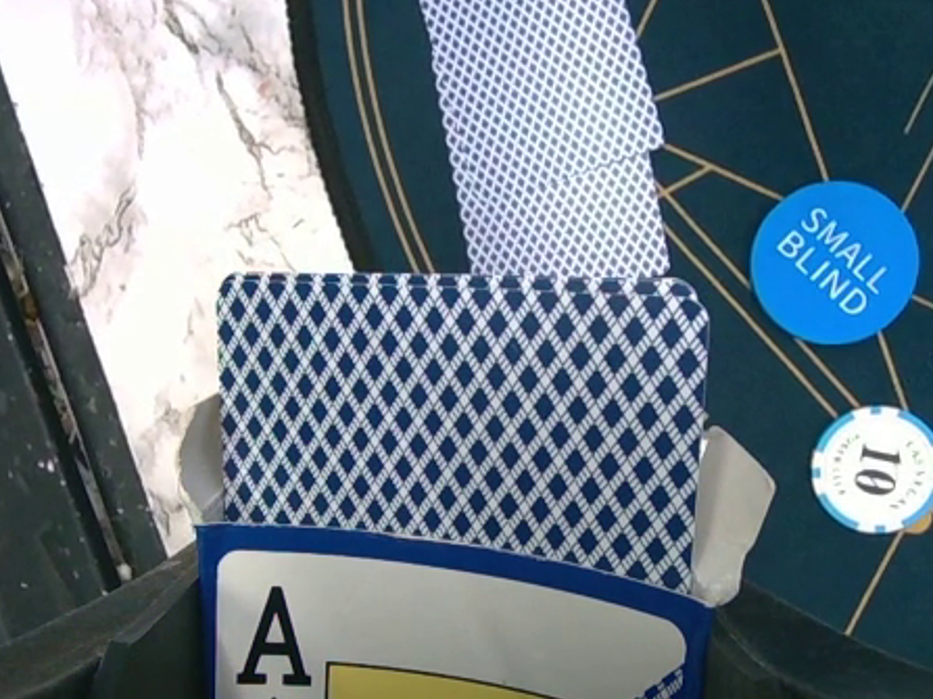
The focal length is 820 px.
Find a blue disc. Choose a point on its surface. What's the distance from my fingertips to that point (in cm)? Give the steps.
Where the fingertips would meet: pixel (452, 524), depth ≈ 14.9 cm
Blue disc: pixel (838, 245), depth ≈ 25.2 cm
Forward = object depth − fingertip depth = 25.2 − 14.9 = 10.3 cm
Right of the fingertips ≈ 11.5 cm
Down from the fingertips ≈ -7.3 cm
Total distance = √(forward² + right² + down²) = √(10.3² + 11.5² + (-7.3)²) = 17.1 cm
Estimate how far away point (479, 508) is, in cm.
10.0
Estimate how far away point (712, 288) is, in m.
0.262
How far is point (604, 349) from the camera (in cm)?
9.6
